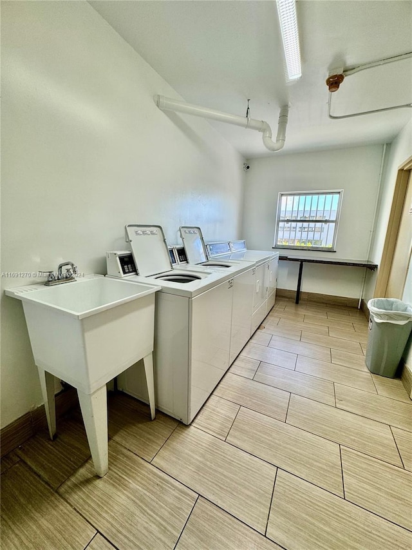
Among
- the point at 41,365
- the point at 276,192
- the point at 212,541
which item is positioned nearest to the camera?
the point at 212,541

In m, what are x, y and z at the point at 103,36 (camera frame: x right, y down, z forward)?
(-0.70, -1.64, 1.43)

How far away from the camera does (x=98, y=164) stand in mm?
1480

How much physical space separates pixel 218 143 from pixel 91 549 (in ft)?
12.4

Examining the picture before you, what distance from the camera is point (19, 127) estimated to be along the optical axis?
1075mm

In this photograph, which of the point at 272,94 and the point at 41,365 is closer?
the point at 41,365

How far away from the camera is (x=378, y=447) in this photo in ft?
4.10

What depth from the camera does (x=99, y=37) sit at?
1.41m

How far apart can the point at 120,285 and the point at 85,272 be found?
1.00 ft

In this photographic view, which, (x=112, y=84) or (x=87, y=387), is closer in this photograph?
(x=87, y=387)

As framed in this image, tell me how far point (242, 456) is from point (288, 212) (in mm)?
3894

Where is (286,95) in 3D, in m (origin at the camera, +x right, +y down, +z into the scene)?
(0.82, -1.83, 2.13)

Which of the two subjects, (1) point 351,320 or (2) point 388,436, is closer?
(2) point 388,436

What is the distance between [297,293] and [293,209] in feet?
5.25

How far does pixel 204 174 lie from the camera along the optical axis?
9.12ft

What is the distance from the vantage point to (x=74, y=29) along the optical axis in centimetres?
127

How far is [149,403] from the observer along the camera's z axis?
148 centimetres

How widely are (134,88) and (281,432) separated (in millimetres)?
2752

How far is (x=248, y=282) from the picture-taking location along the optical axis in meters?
2.14

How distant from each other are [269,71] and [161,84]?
3.19 ft

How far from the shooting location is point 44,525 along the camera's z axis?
88 centimetres

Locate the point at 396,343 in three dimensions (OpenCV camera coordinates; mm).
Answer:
(1679, 606, 1834)

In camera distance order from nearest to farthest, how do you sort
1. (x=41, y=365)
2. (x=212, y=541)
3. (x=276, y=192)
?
1. (x=212, y=541)
2. (x=41, y=365)
3. (x=276, y=192)
